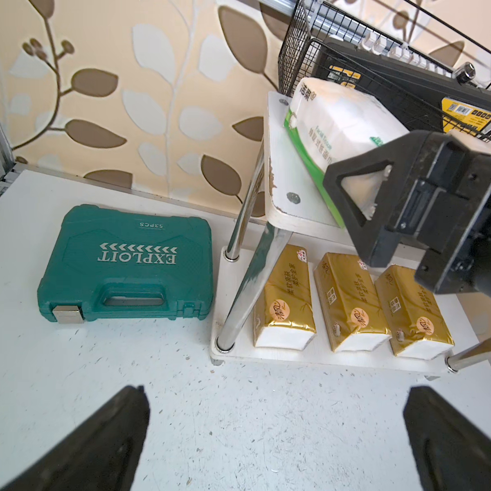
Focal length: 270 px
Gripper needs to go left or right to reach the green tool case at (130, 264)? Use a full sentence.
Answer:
Compared with the jaws, the green tool case at (130, 264) is off to the left.
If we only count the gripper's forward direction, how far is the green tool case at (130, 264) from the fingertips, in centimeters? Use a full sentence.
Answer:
Depth-wise, along the approach, the green tool case at (130, 264) lies in front of the fingers by 32.4 centimeters.
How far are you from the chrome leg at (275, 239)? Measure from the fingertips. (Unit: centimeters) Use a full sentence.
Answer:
The Euclidean distance from the gripper fingertips to the chrome leg at (275, 239) is 15.2 centimeters.
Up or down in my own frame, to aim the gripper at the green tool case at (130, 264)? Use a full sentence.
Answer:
To aim directly at the green tool case at (130, 264), the end effector must shift, in its own frame, down.
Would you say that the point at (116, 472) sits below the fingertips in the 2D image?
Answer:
Yes.
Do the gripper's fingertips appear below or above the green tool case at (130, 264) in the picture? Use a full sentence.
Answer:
In the picture, the gripper's fingertips are below the green tool case at (130, 264).
